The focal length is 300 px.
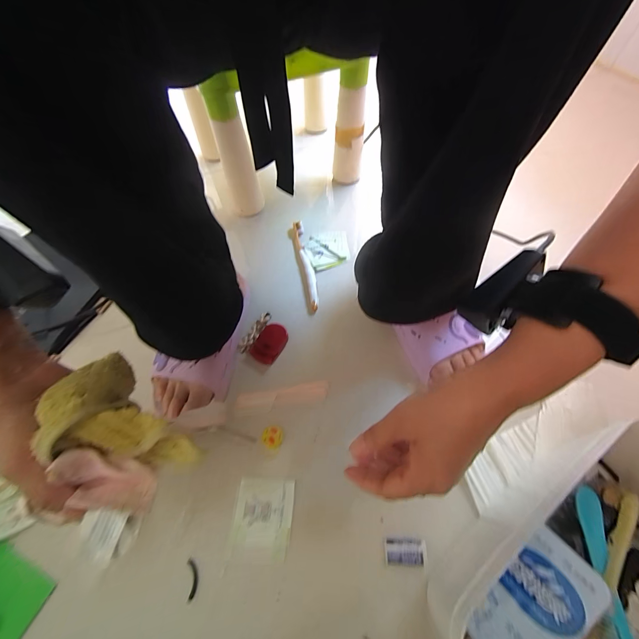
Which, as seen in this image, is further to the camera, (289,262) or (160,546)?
(289,262)

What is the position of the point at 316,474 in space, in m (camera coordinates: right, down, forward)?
(-0.003, 0.171, 0.330)

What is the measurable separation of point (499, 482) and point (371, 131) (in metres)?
0.555

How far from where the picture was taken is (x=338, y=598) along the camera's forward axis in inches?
10.88

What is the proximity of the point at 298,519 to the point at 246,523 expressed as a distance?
0.054m

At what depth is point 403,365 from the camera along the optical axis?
376 mm

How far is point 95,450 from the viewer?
8.24 inches

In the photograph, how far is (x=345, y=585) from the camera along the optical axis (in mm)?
281

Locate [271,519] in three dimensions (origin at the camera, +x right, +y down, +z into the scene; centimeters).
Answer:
(-5.0, 20.5, 30.6)

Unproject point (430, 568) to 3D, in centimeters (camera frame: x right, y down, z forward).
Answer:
(10.2, 22.9, 27.5)

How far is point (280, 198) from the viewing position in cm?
58.9

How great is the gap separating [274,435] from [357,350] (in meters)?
0.147

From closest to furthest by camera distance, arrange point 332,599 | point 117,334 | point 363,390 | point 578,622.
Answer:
point 578,622 < point 332,599 < point 363,390 < point 117,334

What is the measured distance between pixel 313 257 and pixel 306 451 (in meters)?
0.299

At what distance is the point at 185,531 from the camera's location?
30.4 centimetres

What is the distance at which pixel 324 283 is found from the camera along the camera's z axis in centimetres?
47.5

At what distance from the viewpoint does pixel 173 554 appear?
294mm

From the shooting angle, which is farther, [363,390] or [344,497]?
[363,390]

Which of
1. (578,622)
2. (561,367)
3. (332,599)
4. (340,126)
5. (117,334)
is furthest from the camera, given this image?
(340,126)

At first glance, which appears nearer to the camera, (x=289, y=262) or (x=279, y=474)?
(x=279, y=474)

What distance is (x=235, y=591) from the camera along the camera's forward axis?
278 millimetres

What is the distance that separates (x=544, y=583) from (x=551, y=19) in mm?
382

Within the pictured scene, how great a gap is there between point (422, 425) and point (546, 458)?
228 mm
